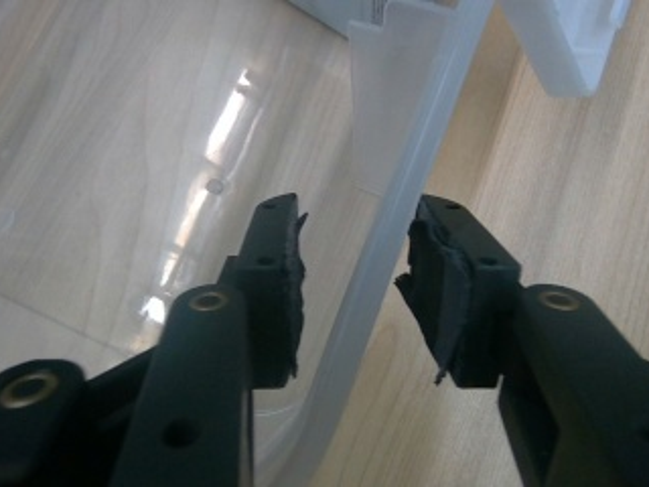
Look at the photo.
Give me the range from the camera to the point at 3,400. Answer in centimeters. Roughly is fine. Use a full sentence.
Relative to the camera, the point at 3,400 sits at a depth of 6 centimeters.
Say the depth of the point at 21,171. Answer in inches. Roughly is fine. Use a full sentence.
The camera is separated from the point at 21,171 by 7 inches.
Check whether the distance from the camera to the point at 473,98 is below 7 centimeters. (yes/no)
no
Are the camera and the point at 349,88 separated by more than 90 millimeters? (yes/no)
yes
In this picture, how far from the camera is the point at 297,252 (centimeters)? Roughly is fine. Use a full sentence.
The point at 297,252 is at a depth of 9 centimeters.
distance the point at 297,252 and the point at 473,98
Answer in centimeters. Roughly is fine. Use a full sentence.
The estimated distance from the point at 473,98 to the point at 297,252 is 12 centimeters.
